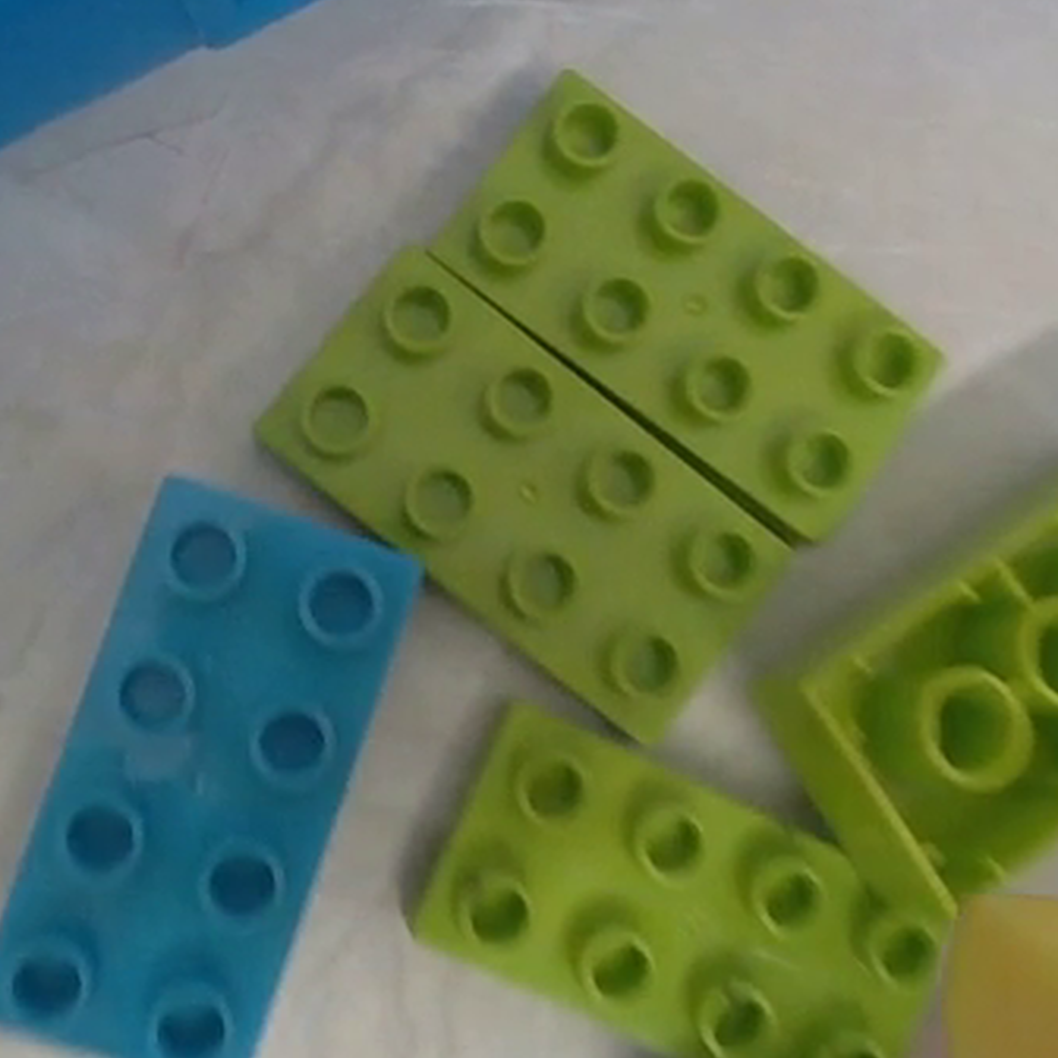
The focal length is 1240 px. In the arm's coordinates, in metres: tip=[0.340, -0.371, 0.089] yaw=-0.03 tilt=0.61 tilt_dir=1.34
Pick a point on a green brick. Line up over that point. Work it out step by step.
Green brick: at (628, 892)
Spot straight below the gripper: (383, 845)
Offset right in the picture: about 0.030 m
Offset up in the picture: about -0.005 m
Picture right, in the arm's axes = (cos(yaw), sin(yaw)) = (cos(-0.03), sin(-0.03)) = (1.000, -0.030)
Picture up, in the arm's axes = (-sin(yaw), cos(yaw)) = (0.030, 1.000)
Move = offset right * picture right + offset up * picture up = 0.030 * (1.000, -0.030) + (-0.005) * (0.030, 1.000) = (0.030, -0.006) m
Goal = tip + move = (0.340, -0.371) + (0.030, -0.006) = (0.370, -0.377) m
Distance to move = sqrt(0.030^2 + (-0.006)^2) = 0.031 m
Already lined up (within 0.02 m)? 0.031 >= 0.02, so no
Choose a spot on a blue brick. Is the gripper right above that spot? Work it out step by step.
Blue brick: at (165, 876)
Spot straight below the gripper: (383, 845)
Offset right in the picture: about -0.025 m
Offset up in the picture: about -0.001 m
Picture right, in the arm's axes = (cos(yaw), sin(yaw)) = (cos(-0.03), sin(-0.03)) = (1.000, -0.030)
Picture up, in the arm's axes = (-sin(yaw), cos(yaw)) = (0.030, 1.000)
Move = offset right * picture right + offset up * picture up = -0.025 * (1.000, -0.030) + (-0.001) * (0.030, 1.000) = (-0.025, 0.000) m
Goal = tip + move = (0.340, -0.371) + (-0.025, 0.000) = (0.315, -0.371) m
Distance to move = sqrt((-0.025)^2 + 0.000^2) = 0.025 m
Lined up (within 0.02 m)? 0.025 >= 0.02, so no
